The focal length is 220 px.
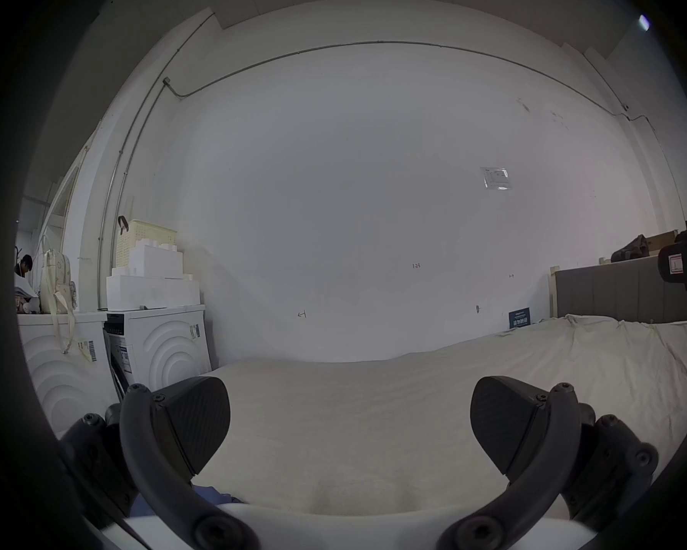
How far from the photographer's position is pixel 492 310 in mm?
1061

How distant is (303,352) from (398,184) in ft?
3.59

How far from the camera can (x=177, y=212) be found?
4.328 ft

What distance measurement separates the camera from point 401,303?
1.12m

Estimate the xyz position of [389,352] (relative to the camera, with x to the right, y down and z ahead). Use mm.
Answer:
(245, 415, 1104)

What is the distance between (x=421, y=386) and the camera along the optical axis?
649 mm

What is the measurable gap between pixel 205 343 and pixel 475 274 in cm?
161.0

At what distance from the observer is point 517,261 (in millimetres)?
1060

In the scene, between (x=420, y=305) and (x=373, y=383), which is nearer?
(x=373, y=383)

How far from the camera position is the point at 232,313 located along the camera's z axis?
1.22 metres

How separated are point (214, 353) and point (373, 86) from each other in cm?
221.6

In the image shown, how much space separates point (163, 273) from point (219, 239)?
0.46m

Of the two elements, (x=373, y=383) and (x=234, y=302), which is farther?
(x=234, y=302)

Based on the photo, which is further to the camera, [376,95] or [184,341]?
[376,95]

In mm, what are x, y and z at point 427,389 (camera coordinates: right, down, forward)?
(272, 377, 620)

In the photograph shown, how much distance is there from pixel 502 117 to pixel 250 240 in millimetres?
2109

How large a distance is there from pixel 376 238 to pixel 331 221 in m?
0.26

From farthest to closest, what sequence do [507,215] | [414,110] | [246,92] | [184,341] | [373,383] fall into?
[246,92] → [414,110] → [507,215] → [184,341] → [373,383]

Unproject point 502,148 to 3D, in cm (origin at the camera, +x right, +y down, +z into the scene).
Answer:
(113.5, -90.6, 110.6)

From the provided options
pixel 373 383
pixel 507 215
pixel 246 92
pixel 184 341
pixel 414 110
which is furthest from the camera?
pixel 246 92

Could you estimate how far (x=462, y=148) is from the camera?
1136 millimetres

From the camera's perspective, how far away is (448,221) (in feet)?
3.68

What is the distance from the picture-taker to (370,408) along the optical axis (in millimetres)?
559
